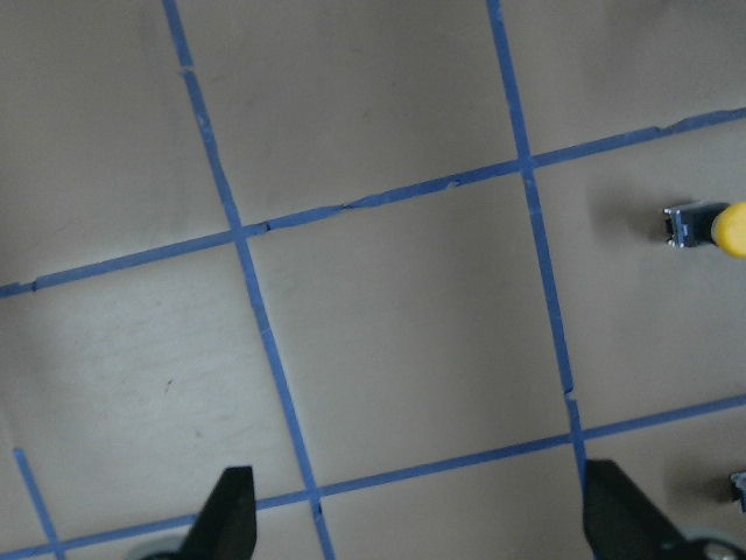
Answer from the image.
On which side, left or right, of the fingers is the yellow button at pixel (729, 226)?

right

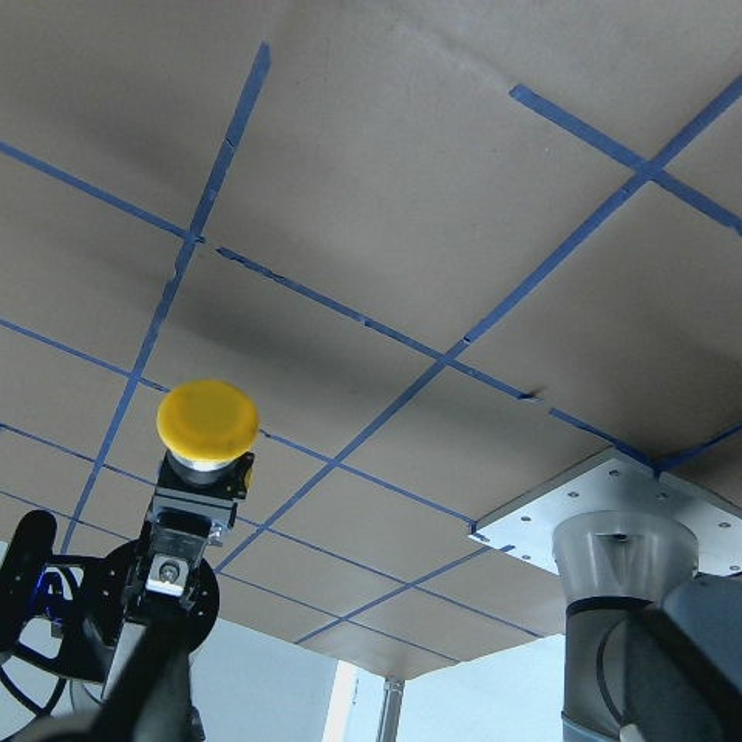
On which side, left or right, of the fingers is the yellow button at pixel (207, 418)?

left

